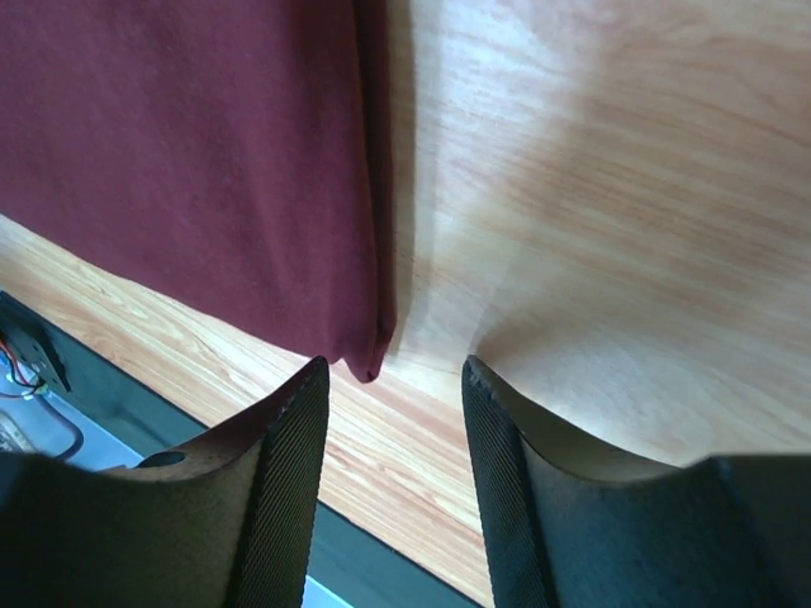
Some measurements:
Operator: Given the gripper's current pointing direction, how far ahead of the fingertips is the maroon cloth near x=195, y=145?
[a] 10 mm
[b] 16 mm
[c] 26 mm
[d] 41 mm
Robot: [d] 41 mm
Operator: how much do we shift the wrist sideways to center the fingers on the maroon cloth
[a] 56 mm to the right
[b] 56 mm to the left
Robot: [b] 56 mm to the left
